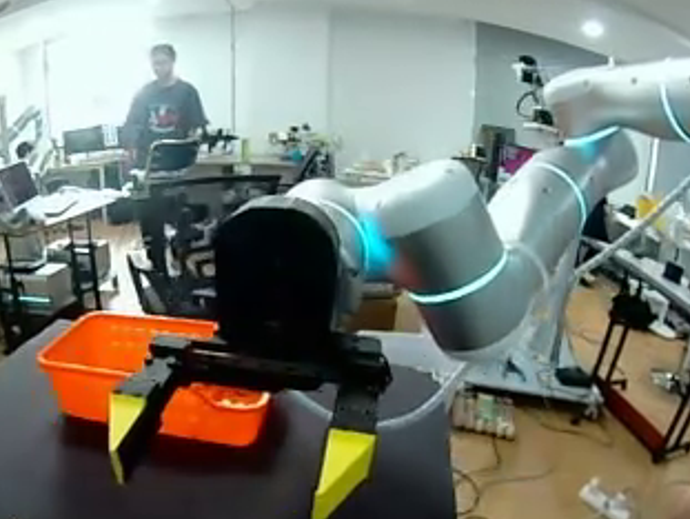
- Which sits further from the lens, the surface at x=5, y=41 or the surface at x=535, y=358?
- The surface at x=5, y=41 lies farther out.
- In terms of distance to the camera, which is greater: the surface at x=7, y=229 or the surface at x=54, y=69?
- That would be the surface at x=54, y=69.
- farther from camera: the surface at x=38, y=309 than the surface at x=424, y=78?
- no
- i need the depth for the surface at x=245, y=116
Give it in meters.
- It's about 5.08 m away.
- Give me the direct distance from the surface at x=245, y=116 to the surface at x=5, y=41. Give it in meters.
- Just about 3.07 m.
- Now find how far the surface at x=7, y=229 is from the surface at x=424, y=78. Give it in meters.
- About 4.38 m, straight-line.
